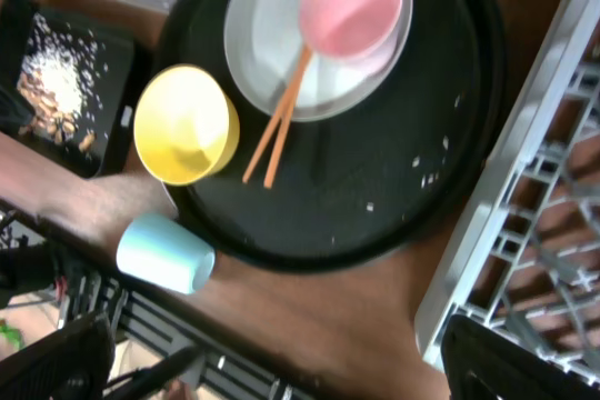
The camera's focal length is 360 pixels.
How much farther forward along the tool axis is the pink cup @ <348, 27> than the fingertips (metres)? 0.221 metres
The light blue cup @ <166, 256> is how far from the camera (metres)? 0.369 metres
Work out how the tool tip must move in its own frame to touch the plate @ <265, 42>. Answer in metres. Left by 0.010 metres, then up by 0.064 metres, then forward by 0.344 metres
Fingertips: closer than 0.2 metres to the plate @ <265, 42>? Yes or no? No
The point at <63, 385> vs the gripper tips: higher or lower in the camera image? Lower
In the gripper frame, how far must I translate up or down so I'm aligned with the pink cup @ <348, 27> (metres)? Up by 0.077 metres
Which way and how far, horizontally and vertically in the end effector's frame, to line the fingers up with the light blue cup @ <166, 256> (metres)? Left by 0.110 metres, then down by 0.134 metres
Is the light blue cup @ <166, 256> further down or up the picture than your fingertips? Up
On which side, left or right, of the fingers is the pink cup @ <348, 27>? Right
